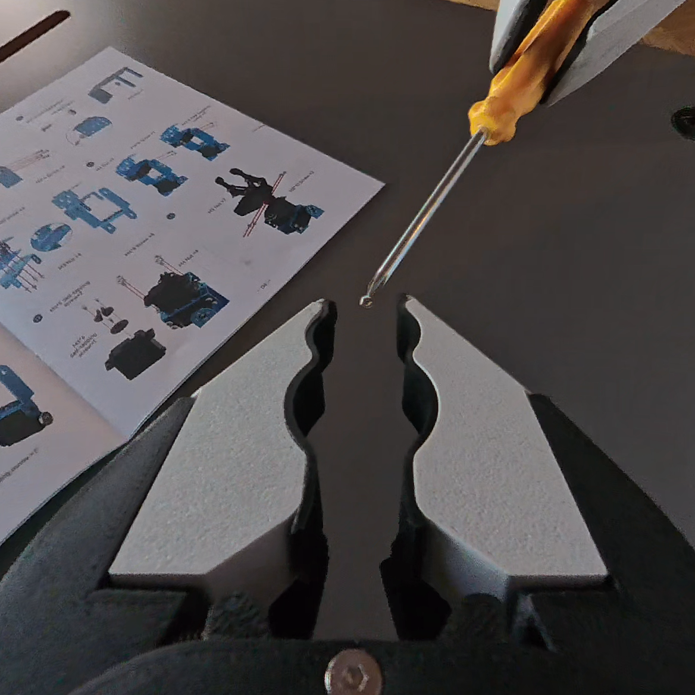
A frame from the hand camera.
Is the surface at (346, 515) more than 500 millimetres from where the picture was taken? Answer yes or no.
No.
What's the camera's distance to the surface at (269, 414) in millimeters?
92 millimetres.
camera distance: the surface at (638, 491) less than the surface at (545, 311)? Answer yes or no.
Yes.
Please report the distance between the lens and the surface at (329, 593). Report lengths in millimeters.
196 millimetres.
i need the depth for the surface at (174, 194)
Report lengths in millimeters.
316 millimetres.
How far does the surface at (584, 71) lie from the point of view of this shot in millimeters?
164 millimetres.
